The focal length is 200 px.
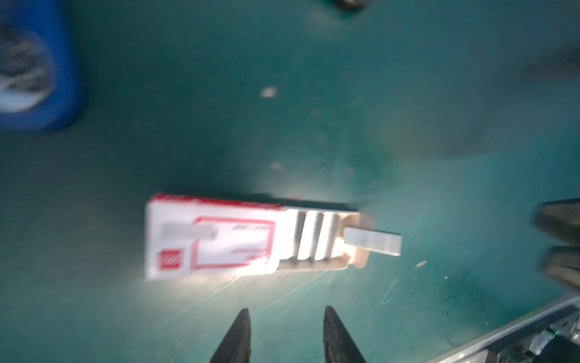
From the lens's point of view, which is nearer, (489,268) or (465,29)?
(465,29)

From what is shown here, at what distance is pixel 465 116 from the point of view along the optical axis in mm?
163

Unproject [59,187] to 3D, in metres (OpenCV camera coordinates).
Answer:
(-0.108, -0.002, 0.095)

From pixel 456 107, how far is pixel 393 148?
6.3 cm

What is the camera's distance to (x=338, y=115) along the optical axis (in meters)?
0.130

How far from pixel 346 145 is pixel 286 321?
12.9 cm

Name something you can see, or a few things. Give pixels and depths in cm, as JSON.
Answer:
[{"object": "staple box", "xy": [213, 235], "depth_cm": 11.1}]

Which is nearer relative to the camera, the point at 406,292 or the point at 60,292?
the point at 60,292

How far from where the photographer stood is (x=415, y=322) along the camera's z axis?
0.673 ft

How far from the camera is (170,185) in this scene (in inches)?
4.34

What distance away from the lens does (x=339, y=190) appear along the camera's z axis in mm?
143

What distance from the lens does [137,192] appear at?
106 millimetres

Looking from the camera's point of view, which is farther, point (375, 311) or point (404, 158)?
point (375, 311)

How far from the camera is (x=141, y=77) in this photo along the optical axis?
9.6 cm

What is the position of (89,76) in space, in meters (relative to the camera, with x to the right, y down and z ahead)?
(-0.088, -0.048, 0.090)

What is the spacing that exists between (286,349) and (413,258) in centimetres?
13.2

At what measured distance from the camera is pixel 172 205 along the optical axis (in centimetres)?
9.9

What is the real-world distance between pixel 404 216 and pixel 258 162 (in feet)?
0.421
